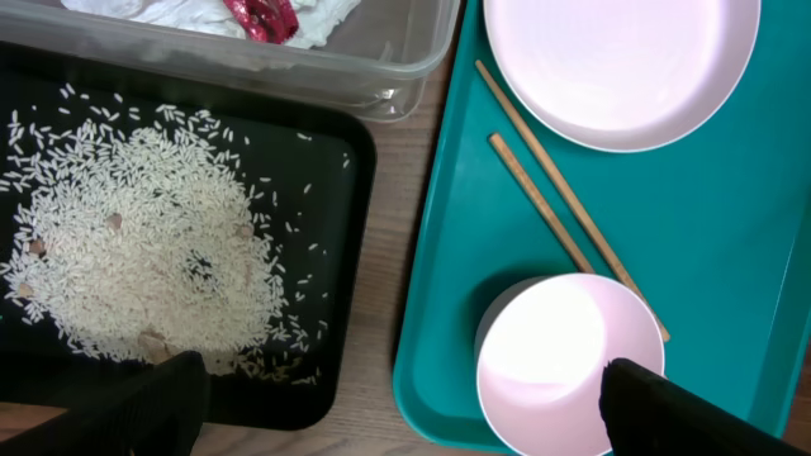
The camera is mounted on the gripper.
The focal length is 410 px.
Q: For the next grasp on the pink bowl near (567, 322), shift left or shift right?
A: right
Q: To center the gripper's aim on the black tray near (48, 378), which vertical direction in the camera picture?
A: down
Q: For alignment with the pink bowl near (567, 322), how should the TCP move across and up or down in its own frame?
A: right: 11.3 cm and down: 11.4 cm
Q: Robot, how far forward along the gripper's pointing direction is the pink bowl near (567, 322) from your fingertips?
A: 16.0 cm
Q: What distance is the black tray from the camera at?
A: 24.9 cm
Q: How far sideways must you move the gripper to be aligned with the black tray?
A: left: 21.8 cm
